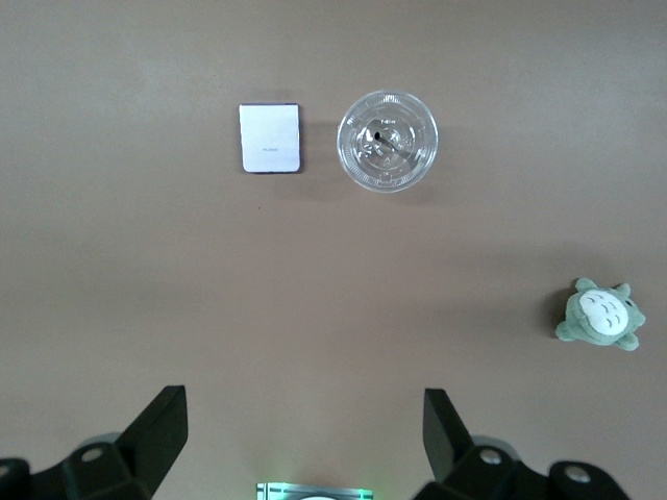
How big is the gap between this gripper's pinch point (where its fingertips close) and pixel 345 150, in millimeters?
288

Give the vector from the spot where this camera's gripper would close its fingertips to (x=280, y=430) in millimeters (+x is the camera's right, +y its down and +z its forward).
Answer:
(-79, 230, 485)

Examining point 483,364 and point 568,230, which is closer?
point 568,230

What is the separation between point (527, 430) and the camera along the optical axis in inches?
25.13

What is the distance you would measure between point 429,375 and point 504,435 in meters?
0.17

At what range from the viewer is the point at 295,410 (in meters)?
0.64

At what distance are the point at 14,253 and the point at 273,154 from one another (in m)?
0.41

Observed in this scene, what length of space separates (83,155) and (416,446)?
0.66 metres

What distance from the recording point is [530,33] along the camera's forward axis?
1.628 ft

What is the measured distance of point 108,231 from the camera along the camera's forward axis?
22.55 inches

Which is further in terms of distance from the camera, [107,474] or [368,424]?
[368,424]

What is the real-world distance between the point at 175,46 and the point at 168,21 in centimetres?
3.0

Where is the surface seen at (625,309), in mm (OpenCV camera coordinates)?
(378, 76, 521)

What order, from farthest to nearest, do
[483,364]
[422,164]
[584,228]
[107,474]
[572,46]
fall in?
[483,364] > [584,228] > [572,46] > [422,164] > [107,474]

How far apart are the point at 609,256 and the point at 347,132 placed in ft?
1.40

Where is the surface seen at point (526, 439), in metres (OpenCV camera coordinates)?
(0.306, 0.301, 0.642)

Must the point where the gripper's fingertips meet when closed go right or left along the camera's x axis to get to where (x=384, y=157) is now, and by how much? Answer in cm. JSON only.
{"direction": "right", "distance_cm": 5.8}

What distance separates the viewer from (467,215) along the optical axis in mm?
554

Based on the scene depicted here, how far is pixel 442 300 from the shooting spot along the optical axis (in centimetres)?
58.7

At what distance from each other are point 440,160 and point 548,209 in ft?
0.54

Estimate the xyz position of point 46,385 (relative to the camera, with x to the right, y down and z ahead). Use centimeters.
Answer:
(-46.4, 21.5, 63.9)

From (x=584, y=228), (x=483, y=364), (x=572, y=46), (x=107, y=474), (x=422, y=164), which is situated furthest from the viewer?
(x=483, y=364)

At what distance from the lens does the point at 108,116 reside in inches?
20.97

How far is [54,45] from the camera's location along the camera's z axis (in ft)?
1.68

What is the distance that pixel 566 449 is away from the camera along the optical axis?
64.5cm

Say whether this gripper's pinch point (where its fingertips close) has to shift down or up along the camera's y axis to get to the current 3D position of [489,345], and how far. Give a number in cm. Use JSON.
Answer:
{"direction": "down", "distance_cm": 8.1}

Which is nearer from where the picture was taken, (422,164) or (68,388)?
(422,164)
